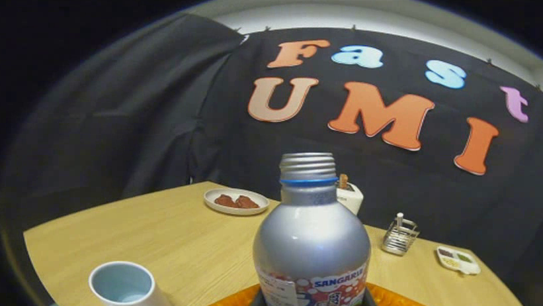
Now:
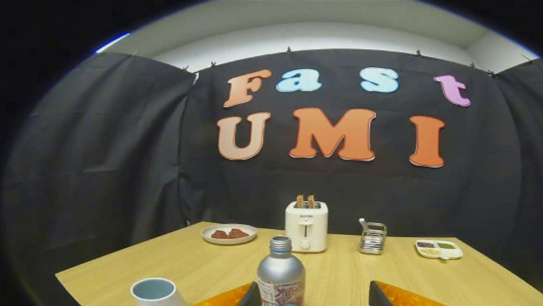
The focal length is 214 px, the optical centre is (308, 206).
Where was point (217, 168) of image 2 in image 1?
[240, 127]
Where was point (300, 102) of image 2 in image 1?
[355, 76]
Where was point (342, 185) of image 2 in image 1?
[376, 170]
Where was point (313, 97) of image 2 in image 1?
[370, 73]
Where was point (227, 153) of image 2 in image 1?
[256, 113]
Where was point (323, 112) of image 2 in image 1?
[378, 91]
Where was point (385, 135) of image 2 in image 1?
[438, 129]
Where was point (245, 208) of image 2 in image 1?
[260, 175]
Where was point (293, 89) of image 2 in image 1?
[350, 62]
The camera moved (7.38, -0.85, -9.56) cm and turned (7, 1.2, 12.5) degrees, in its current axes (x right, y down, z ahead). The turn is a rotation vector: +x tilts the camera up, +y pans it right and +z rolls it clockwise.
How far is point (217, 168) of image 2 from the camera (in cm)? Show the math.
In image 1: (240, 127)
Lens distortion: too large to triangulate
Depth ≈ 106.3 cm
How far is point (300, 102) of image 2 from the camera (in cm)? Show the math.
In image 1: (355, 76)
Lens distortion: too large to triangulate
Depth ≈ 91.4 cm
